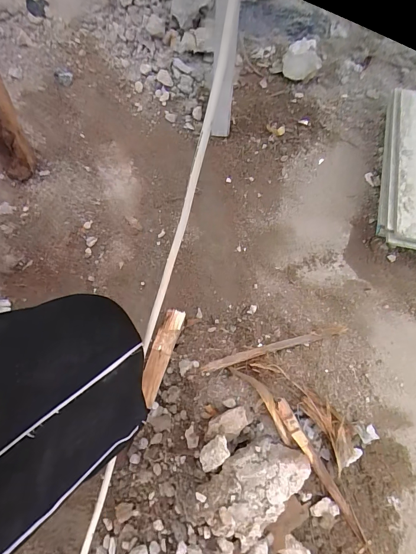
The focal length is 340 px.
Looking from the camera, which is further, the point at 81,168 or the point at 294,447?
the point at 81,168

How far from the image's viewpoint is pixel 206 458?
16.22 inches

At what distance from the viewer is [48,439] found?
0.821ft

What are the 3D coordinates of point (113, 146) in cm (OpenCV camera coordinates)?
(-18.8, -26.0, 67.7)

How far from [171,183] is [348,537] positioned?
613 mm

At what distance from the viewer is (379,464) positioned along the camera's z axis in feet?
1.557

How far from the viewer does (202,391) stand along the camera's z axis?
0.477 meters

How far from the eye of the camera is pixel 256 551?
40.9 centimetres

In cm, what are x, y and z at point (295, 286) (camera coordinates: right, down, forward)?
(14.5, 1.6, 56.5)

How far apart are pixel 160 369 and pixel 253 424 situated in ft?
0.515

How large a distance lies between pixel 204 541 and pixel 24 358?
1.029ft

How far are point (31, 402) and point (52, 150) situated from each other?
58.0cm

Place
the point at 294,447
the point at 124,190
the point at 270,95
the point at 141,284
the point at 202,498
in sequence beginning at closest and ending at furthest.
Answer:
the point at 202,498 < the point at 294,447 < the point at 141,284 < the point at 124,190 < the point at 270,95

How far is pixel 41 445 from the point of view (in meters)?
0.248

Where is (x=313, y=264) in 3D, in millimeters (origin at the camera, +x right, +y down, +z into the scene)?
(184, -21, 591)

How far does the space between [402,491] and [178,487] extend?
1.011ft

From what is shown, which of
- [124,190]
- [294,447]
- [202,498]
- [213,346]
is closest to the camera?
[202,498]

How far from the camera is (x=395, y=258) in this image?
0.583m

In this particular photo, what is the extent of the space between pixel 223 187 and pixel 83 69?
444 mm

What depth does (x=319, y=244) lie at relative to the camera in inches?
23.66

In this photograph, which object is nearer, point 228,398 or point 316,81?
point 228,398

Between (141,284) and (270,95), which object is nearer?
(141,284)

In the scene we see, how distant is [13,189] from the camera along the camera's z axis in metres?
0.635
